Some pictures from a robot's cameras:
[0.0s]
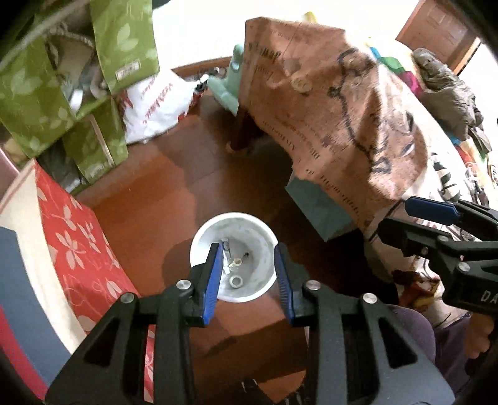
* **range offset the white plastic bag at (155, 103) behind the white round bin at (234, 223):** 118 millimetres.
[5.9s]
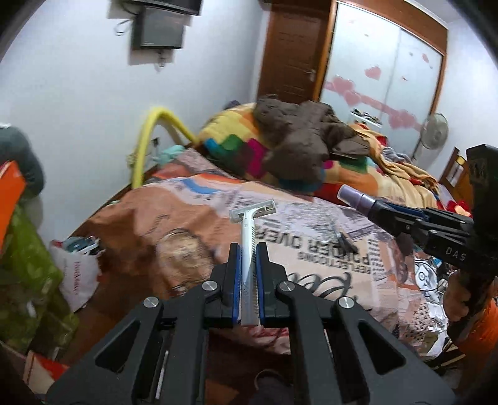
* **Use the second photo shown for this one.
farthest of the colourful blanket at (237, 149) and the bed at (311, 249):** The colourful blanket.
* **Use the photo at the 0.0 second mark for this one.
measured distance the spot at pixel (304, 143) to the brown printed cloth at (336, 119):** 82 millimetres.
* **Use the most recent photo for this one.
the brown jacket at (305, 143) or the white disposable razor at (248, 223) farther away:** The brown jacket.
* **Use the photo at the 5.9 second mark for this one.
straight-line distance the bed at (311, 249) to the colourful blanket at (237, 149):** 527 millimetres.
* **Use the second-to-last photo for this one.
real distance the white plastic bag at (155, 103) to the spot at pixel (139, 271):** 547 millimetres.
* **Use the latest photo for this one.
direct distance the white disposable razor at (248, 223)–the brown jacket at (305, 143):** 504 millimetres.
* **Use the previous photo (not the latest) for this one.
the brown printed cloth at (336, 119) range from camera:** 249 millimetres.
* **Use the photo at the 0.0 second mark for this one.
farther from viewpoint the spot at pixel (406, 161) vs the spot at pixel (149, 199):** The spot at pixel (149, 199).
